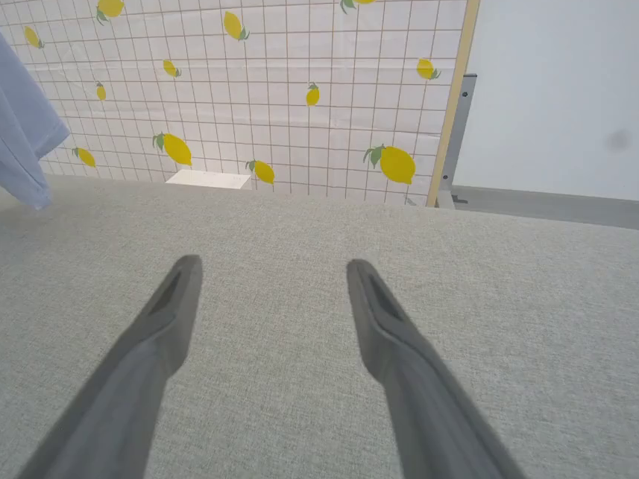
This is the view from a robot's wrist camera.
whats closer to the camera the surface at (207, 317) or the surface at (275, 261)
The surface at (207, 317).

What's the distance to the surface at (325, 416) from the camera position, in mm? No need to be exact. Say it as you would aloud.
Two hundred nine millimetres.

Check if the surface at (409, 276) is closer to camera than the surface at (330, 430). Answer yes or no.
No.

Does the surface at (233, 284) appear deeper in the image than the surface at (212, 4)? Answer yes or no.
No.

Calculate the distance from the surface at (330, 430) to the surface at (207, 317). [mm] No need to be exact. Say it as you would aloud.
One hundred fourteen millimetres.

